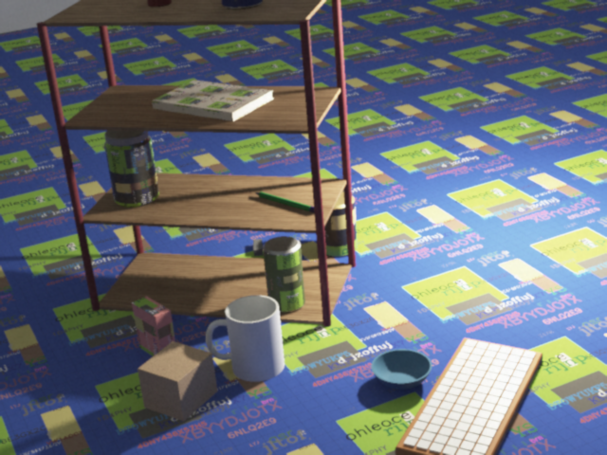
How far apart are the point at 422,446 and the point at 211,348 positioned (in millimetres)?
392

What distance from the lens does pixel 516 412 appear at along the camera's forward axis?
4.865 ft

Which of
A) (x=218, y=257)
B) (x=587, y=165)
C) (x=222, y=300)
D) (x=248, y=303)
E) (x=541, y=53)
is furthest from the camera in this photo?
(x=541, y=53)

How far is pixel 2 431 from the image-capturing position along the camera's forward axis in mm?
1537

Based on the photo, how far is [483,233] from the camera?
200.3cm

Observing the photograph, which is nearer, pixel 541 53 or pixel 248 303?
pixel 248 303

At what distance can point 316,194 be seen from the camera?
1.624 m

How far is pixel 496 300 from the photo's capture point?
1.772m

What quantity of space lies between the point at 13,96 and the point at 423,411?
199.8cm

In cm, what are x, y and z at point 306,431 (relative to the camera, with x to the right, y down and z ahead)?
(0.5, 29.9, 148.0)

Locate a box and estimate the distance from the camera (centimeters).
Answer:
(153, 325), 165.0 centimeters

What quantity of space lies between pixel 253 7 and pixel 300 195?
35.8 cm

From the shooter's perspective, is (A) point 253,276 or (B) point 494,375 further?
(A) point 253,276

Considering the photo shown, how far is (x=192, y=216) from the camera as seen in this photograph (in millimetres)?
1748

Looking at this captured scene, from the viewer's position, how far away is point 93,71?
320.9 centimetres

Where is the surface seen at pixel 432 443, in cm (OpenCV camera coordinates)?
(18.0, 30.2, 141.4)

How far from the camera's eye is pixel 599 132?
243.2 cm

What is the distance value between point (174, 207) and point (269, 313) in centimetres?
29.3

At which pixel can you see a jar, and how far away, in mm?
(131, 168), 1761 mm
